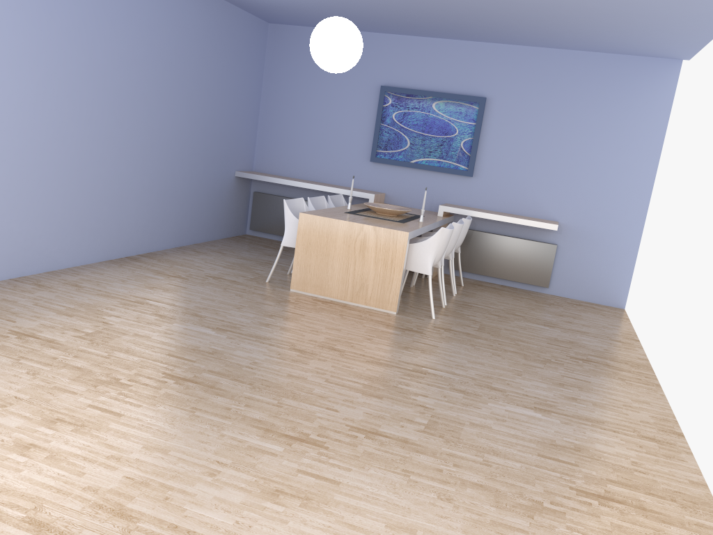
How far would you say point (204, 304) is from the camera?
4.78 metres

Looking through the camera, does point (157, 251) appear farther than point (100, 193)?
Yes

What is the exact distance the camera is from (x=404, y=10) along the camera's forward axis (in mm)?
5966

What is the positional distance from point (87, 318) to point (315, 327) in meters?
1.57

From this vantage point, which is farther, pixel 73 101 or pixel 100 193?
pixel 100 193

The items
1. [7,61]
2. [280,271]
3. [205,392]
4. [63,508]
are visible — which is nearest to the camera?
[63,508]

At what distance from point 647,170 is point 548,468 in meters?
4.76

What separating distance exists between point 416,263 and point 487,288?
193 centimetres

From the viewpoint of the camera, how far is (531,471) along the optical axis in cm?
288

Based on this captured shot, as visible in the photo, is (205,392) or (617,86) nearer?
(205,392)

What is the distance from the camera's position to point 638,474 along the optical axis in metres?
3.01

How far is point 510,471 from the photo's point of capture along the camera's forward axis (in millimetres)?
2853

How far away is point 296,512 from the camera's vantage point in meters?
2.31

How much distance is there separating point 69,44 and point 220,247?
9.23 ft

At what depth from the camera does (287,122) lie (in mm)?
7863

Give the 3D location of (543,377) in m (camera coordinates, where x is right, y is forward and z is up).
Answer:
(1.28, 4.23, -0.75)

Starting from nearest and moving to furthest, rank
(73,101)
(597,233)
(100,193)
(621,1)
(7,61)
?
(7,61) → (621,1) → (73,101) → (100,193) → (597,233)

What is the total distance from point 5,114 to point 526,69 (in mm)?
5175

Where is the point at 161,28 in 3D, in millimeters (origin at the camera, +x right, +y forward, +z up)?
(-1842, 5824, 2256)

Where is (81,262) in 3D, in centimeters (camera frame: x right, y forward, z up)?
(-242, 542, 4)

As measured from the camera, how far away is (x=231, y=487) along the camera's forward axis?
7.92 feet

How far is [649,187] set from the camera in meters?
6.66

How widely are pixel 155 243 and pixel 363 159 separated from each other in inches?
107
